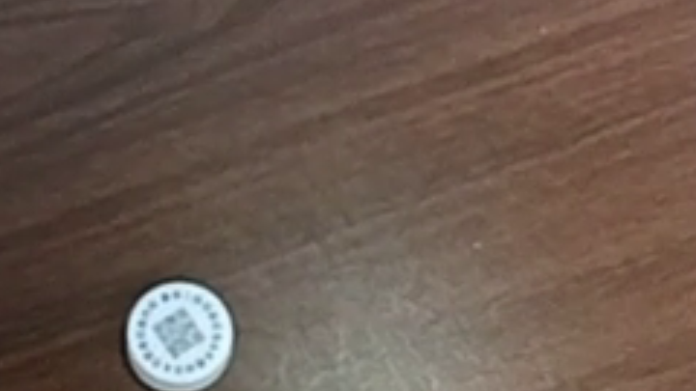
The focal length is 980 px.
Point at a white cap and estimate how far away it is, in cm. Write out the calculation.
Pixel: (181, 331)
Opposite edges: (126, 337), (233, 337)
Span in pixels = 233 - 126 = 107 px
Physical span ≈ 3.1 cm
Distance from the camera = focal length · physical span / span in pixels = 980 · 3.1 / 107 = 28.4 cm
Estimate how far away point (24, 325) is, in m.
0.276
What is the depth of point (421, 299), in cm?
28.9
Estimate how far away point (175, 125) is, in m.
0.306
